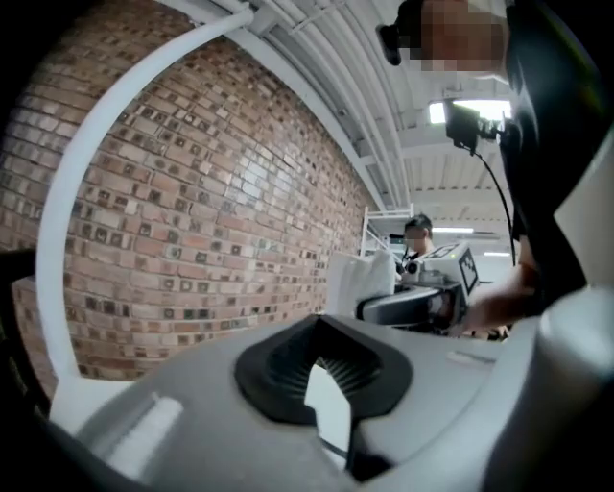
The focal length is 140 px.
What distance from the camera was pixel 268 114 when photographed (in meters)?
0.681

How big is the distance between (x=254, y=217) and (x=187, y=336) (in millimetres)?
627

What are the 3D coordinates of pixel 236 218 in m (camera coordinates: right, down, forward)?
(-0.338, -0.119, 0.621)

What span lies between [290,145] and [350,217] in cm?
98.5

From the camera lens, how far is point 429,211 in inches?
104.17

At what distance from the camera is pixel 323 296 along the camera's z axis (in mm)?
1187

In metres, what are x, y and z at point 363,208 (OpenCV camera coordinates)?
(0.731, -0.497, 1.881)

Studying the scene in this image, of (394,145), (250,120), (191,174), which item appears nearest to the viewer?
(191,174)

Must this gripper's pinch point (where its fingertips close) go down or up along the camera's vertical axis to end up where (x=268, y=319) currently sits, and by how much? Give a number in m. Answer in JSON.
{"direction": "down", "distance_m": 0.378}

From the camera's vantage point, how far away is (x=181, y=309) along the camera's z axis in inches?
17.09

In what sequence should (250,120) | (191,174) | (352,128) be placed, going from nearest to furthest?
(191,174) → (250,120) → (352,128)

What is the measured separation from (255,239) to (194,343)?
0.562 metres

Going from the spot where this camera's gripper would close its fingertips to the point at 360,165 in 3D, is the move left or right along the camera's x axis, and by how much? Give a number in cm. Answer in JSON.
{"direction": "right", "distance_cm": 68.0}

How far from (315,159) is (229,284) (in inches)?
41.54

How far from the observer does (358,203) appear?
1.731 m

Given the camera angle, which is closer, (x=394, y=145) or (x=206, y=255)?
(x=206, y=255)

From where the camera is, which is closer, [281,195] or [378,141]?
[281,195]

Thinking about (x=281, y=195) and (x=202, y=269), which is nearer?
(x=202, y=269)

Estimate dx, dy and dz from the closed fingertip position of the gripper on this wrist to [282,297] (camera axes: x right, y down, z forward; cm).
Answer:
(-17.3, 26.9, 73.0)

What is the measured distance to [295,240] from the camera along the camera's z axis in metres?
0.921

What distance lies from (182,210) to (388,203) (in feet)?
11.793

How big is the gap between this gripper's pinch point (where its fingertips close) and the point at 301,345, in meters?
0.034

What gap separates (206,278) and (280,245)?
424 millimetres

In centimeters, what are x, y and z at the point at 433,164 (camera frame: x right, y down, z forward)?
(194.6, -125.5, 169.4)

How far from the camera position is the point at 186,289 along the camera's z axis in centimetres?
45.6

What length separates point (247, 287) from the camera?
2.179 feet

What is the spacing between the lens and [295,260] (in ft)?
3.007
